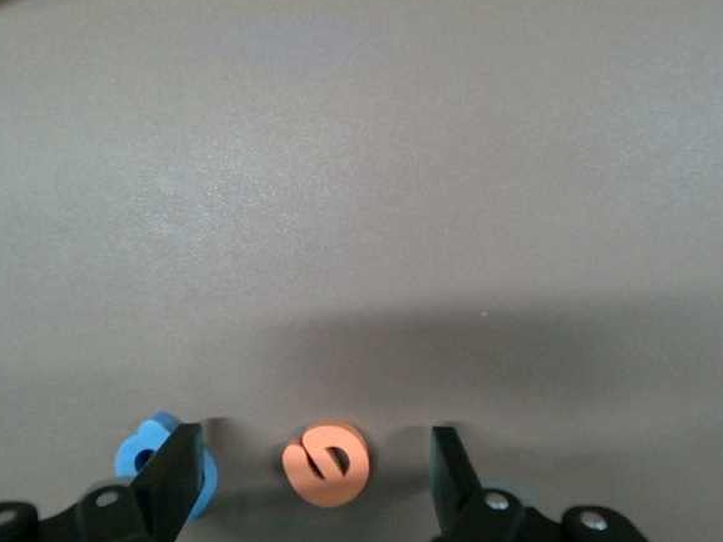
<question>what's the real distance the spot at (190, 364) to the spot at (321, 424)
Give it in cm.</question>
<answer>The straight-line distance between the spot at (190, 364) and the spot at (321, 424) is 4.8 cm.</answer>
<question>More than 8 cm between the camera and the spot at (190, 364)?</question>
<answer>Yes</answer>
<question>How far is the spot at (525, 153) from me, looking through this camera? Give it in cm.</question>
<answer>The distance between the lens and the spot at (525, 153) is 15.8 cm.</answer>
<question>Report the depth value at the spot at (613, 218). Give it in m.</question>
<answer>The distance between the lens and the spot at (613, 218) is 0.158 m.</answer>
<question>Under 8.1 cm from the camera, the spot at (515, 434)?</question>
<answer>No</answer>
